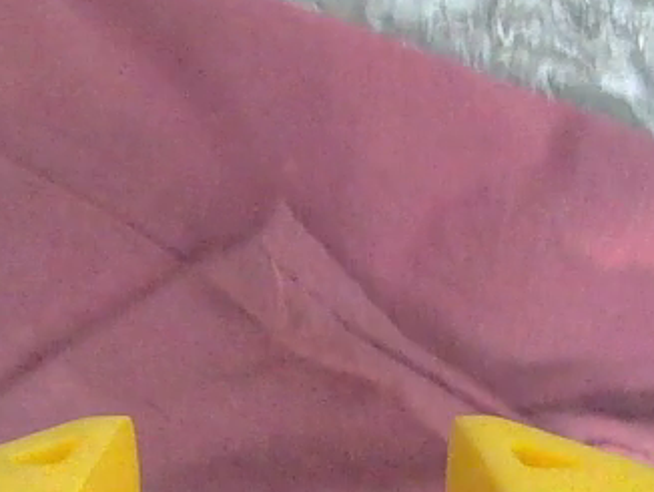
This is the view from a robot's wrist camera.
Prompt: Estimate depth: pixel (530, 446).
Response: Approximately 8.4 cm

Prompt: At what distance from the camera does pixel (422, 268) appear?
Response: Approximately 16.8 cm

Prompt: Need to know the nearer one: pixel (35, 125) or pixel (602, 177).
Response: Pixel (35, 125)

Prompt: I want to know how far pixel (1, 296) is from the camera.
Response: Approximately 14.7 cm

